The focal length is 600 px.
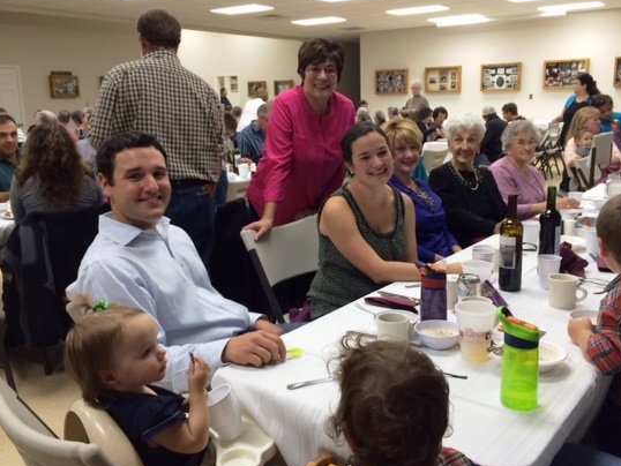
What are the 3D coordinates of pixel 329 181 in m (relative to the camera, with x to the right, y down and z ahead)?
(0.10, -0.26, 3.02)

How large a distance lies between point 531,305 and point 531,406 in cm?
65

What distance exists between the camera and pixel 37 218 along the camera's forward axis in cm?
294

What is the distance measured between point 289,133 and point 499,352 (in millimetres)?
1715

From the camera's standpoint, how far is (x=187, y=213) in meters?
2.76

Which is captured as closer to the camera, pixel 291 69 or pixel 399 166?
pixel 399 166

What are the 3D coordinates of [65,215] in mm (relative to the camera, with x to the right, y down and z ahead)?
(-1203, -89, 2994)

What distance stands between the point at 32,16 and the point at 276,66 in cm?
669

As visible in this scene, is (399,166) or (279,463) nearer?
(279,463)

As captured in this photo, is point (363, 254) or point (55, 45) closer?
point (363, 254)

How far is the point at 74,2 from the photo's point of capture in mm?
9479

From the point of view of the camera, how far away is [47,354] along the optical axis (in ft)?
11.1

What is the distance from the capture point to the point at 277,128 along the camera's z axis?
2.87m

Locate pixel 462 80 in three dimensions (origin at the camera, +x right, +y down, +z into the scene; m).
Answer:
(3.51, -3.54, 13.71)

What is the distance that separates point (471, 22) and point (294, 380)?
43.2 ft

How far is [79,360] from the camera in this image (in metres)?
1.26

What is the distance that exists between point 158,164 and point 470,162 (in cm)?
184

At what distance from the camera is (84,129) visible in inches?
330

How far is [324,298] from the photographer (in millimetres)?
2193

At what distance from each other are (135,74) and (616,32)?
11779 millimetres

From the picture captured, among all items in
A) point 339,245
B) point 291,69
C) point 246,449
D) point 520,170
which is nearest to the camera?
point 246,449

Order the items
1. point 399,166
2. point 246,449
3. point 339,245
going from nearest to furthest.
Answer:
point 246,449 < point 339,245 < point 399,166

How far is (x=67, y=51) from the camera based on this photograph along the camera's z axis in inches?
453
